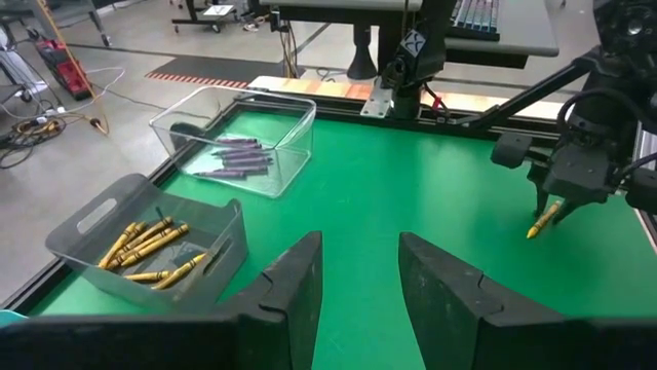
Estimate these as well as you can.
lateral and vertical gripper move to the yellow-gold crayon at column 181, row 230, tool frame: 223 millimetres left, 161 millimetres down
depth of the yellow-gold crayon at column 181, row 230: 467 millimetres
